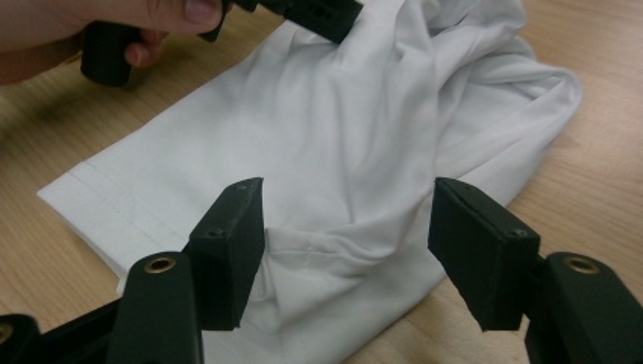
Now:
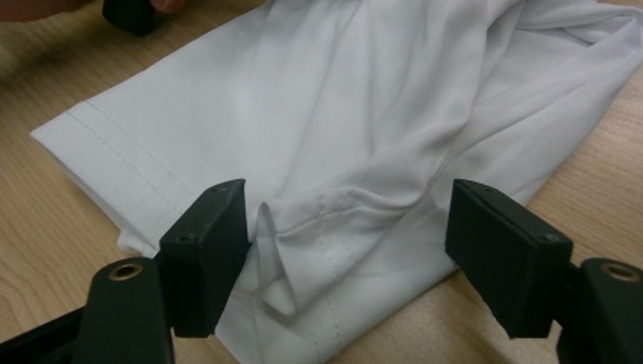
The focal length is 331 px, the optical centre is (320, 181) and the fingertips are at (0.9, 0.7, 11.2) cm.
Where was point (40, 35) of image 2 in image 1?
[40, 87]
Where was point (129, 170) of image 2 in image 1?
[126, 223]
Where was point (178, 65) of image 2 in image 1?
[169, 121]
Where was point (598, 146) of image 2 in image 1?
[537, 191]
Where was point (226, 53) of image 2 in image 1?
[213, 112]
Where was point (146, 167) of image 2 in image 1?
[141, 219]
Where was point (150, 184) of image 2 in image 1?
[148, 236]
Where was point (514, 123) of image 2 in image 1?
[467, 172]
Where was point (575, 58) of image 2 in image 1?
[517, 113]
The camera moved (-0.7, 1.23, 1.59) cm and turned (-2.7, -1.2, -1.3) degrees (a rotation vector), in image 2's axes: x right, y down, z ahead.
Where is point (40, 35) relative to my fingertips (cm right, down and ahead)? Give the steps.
Match in image 1: (40, 87)
Lens distortion: small
With the camera's turn undone = (40, 87) rotated by (2.7, 1.2, 1.3) degrees = (50, 65)
Shift in y = 65 - 35 = 30 px
Pixels from centre = 65 - 181 = -116 px
Depth = (focal length * move down - pixels from centre * move ahead) / shift = (331 * 1.23 - (-116) * 1.59) / 30 = (407.13 - (-184.44)) / 30 = 591.57 / 30 = 19.7 cm
Right of the camera ~ -16.9 cm
Down from the camera ~ -8.8 cm
Offset = (right, down, depth) - fingertips = (-16.9, -8.8, 19.7) - (0.9, 0.7, 11.2) = (-17.8, -9.5, 8.5) cm
Is that point where the fingertips would close? no
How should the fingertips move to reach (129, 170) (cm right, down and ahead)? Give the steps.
Match in image 1: (126, 223)
Lens distortion: small
With the camera's turn undone = (126, 223) rotated by (2.7, 1.2, 1.3) degrees = (135, 203)
Shift in y = 203 - 170 = 33 px
Pixels from centre = 203 - 181 = 22 px
Depth = (focal length * move down - pixels from centre * move ahead) / shift = (331 * 1.23 - 22 * 1.59) / 33 = (407.13 - 34.98) / 33 = 372.15 / 33 = 11.3 cm
Right of the camera = (x - centre x) * depth / focal length = (129 - 320) * 11.3 / 331 = -6.5 cm
Down from the camera = (y - centre y) * depth / focal length = (170 - 181) * 11.3 / 331 = -0.4 cm
Offset = (right, down, depth) - fingertips = (-6.5, -0.4, 11.3) - (0.9, 0.7, 11.2) = (-7.4, -1.1, 0.1) cm
Is that point where the fingertips would close? no
